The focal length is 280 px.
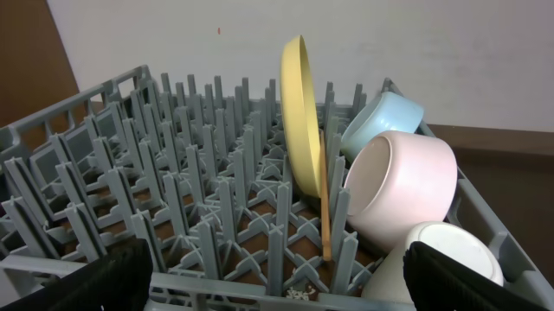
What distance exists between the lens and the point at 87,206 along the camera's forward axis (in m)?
0.30

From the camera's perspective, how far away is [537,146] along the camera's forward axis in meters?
0.52

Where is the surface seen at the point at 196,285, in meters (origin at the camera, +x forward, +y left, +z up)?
(0.157, 0.047, -0.073)

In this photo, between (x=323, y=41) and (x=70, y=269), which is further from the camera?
(x=323, y=41)

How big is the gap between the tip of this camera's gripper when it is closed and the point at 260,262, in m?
0.20

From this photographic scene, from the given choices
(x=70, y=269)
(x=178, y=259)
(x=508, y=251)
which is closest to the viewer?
(x=70, y=269)

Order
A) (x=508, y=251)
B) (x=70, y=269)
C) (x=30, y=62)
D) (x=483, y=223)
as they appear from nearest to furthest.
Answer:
(x=70, y=269) → (x=508, y=251) → (x=483, y=223) → (x=30, y=62)

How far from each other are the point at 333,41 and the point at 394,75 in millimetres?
138

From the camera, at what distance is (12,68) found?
19.86 inches

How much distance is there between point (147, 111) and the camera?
438 mm

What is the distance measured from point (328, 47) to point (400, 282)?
1.504 feet

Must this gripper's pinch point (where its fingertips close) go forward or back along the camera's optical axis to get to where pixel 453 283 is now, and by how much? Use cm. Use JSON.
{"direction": "back", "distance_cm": 2.5}

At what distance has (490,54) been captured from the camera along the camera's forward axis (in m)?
0.52

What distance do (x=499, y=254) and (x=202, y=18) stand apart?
22.51 inches

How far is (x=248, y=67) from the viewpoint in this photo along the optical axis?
579mm

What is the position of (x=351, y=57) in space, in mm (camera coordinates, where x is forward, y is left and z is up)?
(547, -140, 193)

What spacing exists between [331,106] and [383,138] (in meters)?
0.19

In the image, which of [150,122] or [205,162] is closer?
[205,162]

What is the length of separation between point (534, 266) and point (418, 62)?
0.46 meters

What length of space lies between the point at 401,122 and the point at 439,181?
4.53 inches

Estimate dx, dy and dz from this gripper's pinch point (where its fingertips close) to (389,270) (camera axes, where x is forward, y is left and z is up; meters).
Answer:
(0.109, -0.081, -0.050)

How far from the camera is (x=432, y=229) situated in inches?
7.51

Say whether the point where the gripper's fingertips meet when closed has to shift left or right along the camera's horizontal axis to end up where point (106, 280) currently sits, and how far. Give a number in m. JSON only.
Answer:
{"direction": "left", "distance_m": 0.043}

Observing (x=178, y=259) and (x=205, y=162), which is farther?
(x=205, y=162)

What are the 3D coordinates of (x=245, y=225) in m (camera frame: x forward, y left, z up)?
(0.320, 0.039, -0.080)

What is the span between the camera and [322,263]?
28.2cm

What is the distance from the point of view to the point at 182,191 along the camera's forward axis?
1.182 feet
